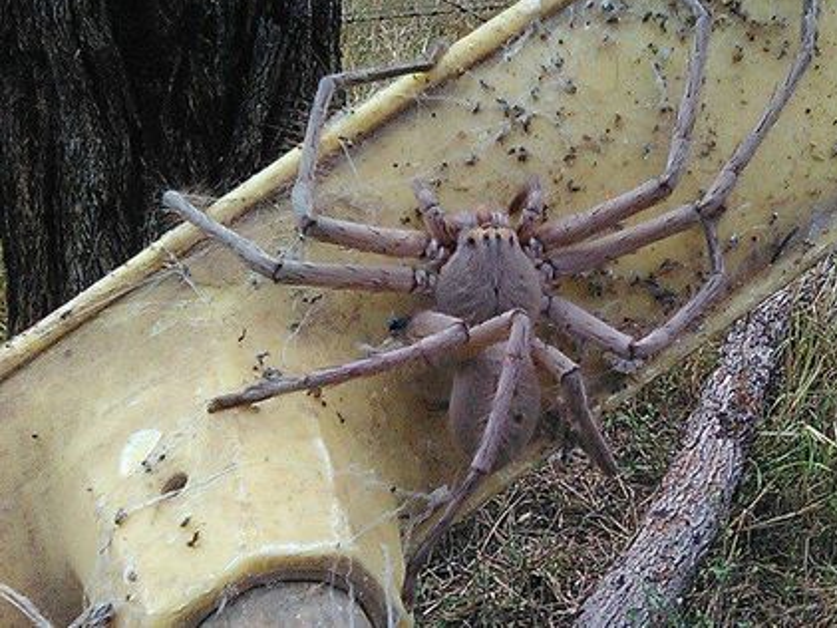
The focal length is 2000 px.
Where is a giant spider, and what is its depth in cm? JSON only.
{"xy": [509, 275], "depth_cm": 47.2}
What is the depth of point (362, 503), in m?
0.435
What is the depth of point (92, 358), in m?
0.460
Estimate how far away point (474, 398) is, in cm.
46.1
